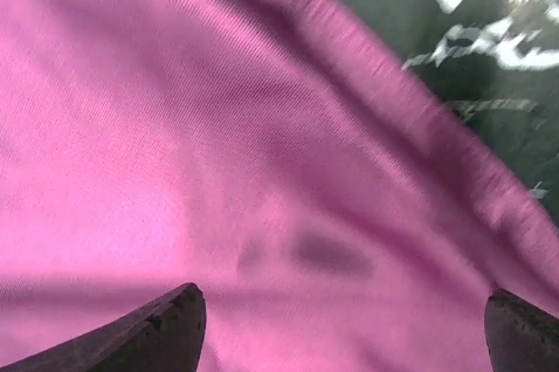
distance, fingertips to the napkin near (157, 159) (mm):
70
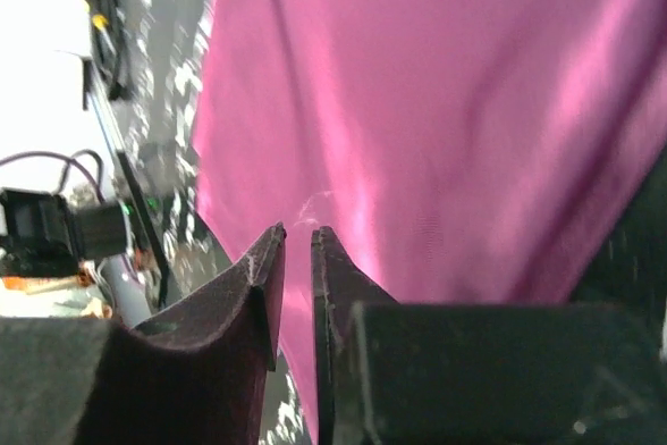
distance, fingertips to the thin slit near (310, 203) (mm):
79
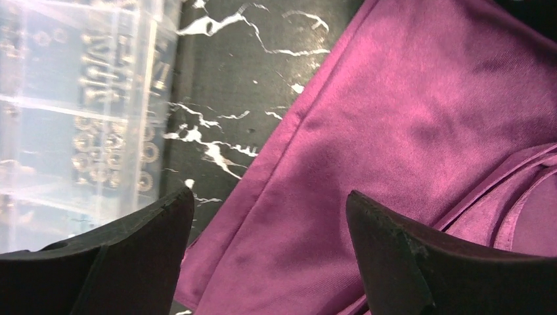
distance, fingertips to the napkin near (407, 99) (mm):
93
